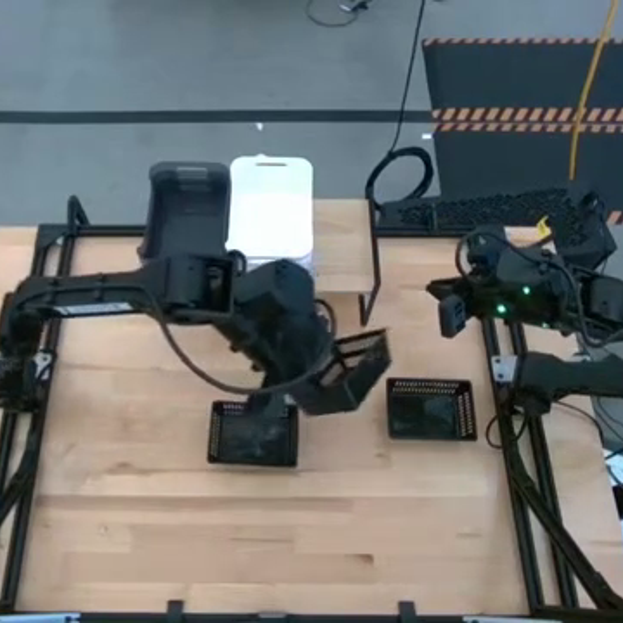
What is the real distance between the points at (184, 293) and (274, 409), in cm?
17.0
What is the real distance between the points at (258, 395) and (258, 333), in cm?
7.5
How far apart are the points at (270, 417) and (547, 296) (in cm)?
37.5
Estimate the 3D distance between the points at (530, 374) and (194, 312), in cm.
61.0
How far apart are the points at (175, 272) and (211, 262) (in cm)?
5.0
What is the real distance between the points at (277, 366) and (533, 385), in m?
0.477
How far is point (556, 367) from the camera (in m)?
0.897
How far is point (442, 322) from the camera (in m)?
0.769
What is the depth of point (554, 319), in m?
0.718
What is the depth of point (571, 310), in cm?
68.4
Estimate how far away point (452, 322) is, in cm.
75.8
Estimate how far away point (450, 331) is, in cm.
76.5
